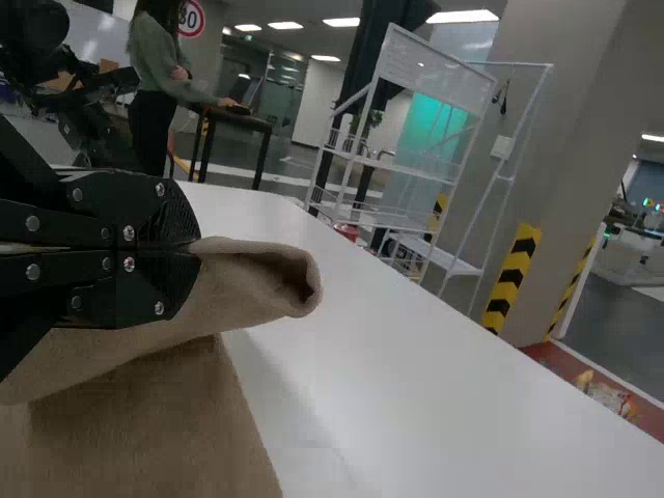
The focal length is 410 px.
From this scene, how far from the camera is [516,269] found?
2.274 m

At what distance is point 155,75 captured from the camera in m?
2.114

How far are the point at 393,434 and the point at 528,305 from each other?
2399 millimetres

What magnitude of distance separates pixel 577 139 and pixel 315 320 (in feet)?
6.856

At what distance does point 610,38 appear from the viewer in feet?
6.268

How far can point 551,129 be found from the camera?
211.2 cm

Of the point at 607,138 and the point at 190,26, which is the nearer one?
the point at 607,138

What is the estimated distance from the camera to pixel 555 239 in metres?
2.335

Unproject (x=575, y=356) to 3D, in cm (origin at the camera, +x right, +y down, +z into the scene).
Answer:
(164.8, 76.1, 280.1)

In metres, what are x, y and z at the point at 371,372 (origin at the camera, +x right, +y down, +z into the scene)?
(0.039, 0.140, 0.452)

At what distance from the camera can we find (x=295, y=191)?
18.830ft

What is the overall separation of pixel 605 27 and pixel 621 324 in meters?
3.021

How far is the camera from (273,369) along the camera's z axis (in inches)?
16.17

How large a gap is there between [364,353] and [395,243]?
207.7 centimetres

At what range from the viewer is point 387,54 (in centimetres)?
158.6

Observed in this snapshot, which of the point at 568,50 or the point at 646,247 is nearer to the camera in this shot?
the point at 568,50

